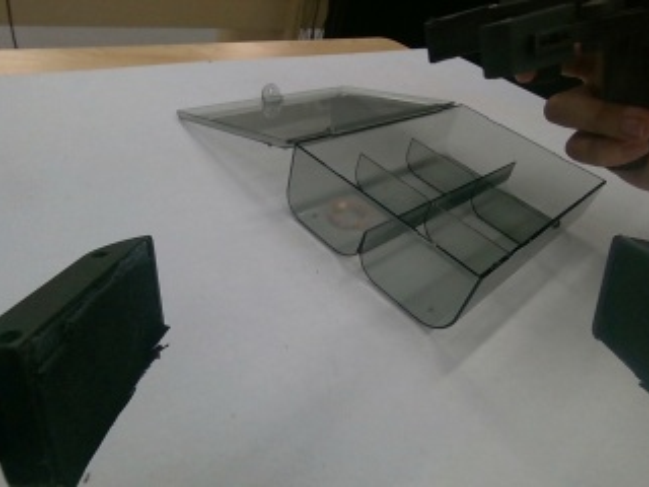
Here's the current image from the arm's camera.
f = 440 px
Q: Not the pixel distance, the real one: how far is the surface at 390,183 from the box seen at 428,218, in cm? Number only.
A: 5.1
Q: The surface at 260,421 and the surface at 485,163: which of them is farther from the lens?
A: surface at 485,163
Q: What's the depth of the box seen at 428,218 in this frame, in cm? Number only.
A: 27.4
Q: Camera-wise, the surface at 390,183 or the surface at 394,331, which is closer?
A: surface at 394,331
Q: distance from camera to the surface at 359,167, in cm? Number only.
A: 29.5
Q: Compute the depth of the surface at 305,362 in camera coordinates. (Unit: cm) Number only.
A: 18.9
